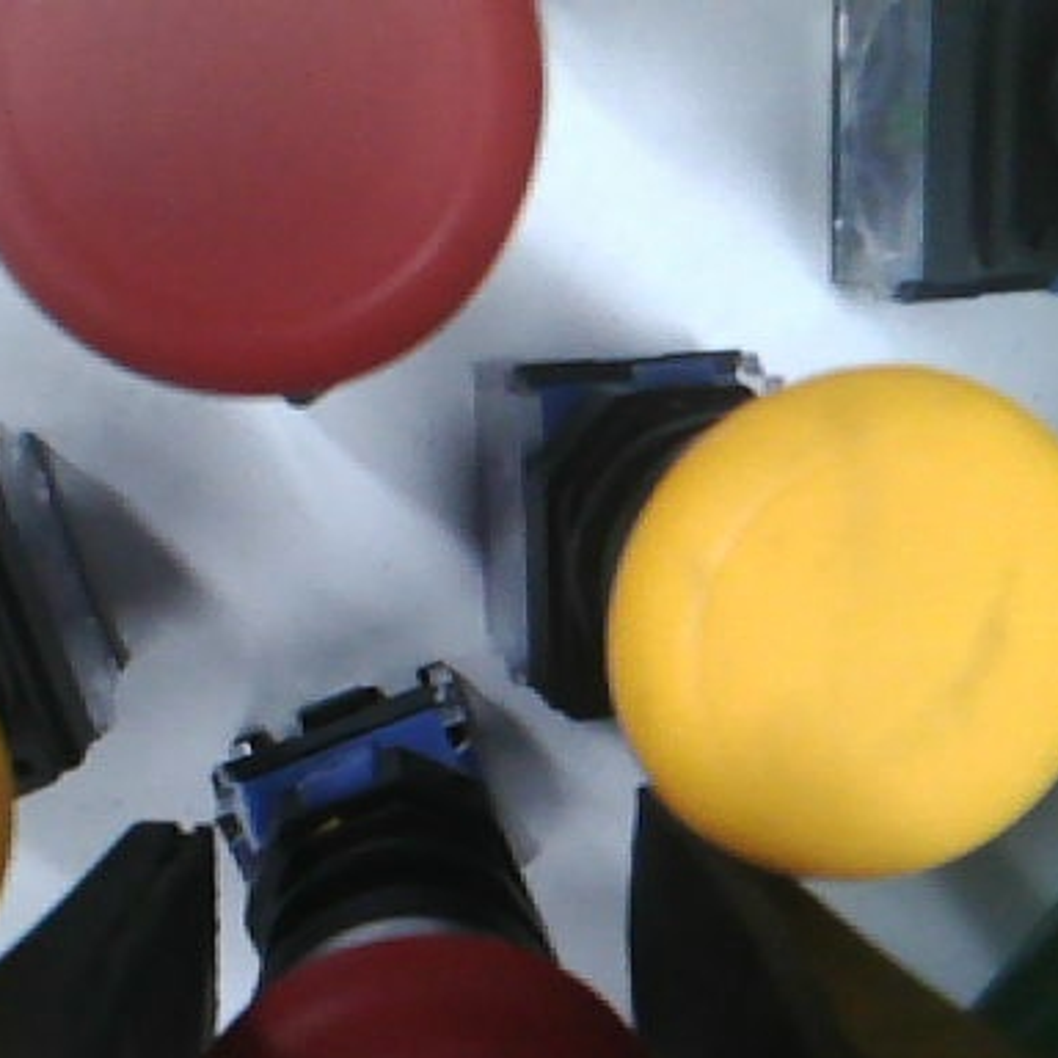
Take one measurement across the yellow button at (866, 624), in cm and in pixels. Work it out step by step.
Physical size ≈ 3.7 cm
Opposite edges: (866, 370), (866, 874)
Size in the image = 874 − 370 = 504 px
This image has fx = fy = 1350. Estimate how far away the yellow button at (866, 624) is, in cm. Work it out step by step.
Distance from the camera = focal length × physical size / size in the image = 1350 × 3.7 / 504 = 9.9 cm
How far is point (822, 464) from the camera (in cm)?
9.4
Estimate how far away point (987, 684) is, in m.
0.098
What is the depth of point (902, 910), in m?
0.187
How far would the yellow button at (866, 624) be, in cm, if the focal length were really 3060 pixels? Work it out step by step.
Distance from the camera = focal length × physical size / size in the image = 3060 × 3.7 / 504 = 22.5 cm
